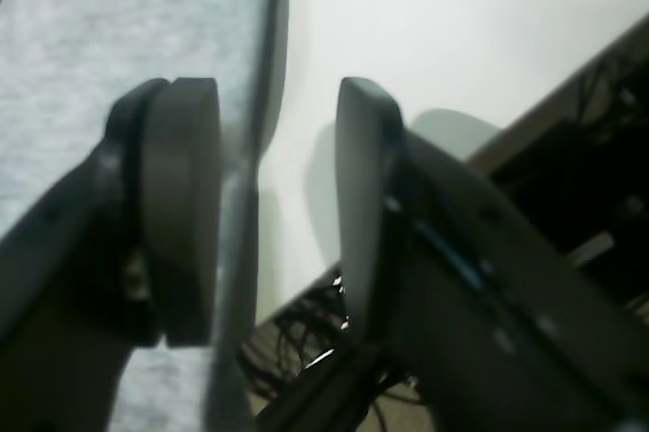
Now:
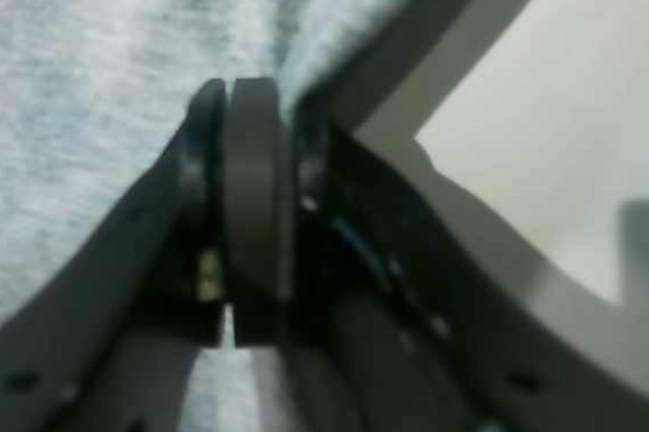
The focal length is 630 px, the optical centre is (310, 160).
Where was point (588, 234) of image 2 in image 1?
[321, 121]
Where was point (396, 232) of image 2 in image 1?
on the gripper
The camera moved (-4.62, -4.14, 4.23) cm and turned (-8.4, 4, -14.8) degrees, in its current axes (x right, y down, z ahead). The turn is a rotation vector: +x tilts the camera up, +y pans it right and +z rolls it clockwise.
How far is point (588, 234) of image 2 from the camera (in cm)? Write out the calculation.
Same point in image 1: (321, 121)
Lens distortion: small
Without the rotation = (321, 121) rotated by (8.4, -4, 14.8) degrees = (299, 26)
Disparity in x = 299 − 588 = -289 px
Pixels from centre = 299 − 310 = -11 px
Depth = (focal length × move right − pixels from centre × move ahead) / disparity = (630 × (-4.62) − (-11) × 4.23) / (-289) = (-2910.6 − (-46.53)) / (-289) = -2864.07 / (-289) = 9.9 cm
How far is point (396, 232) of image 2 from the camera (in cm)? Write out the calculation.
Same point in image 1: it moves with the camera, so can't triangulate
Estimated depth ≈ 8.0 cm
